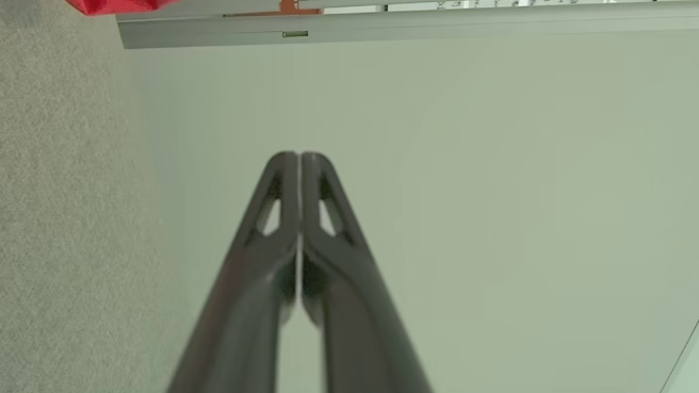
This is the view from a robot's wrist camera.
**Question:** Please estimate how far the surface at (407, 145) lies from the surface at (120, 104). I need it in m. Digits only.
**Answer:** 0.517

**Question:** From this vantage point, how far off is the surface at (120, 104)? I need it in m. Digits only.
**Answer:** 0.356

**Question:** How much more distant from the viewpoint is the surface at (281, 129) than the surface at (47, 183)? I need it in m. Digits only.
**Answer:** 0.524

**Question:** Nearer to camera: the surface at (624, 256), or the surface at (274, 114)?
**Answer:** surface at (274, 114)

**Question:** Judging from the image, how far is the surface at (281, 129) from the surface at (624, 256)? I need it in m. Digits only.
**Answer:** 0.643

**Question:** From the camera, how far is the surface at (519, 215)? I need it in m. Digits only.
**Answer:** 0.904

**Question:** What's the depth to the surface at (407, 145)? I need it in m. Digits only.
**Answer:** 0.807

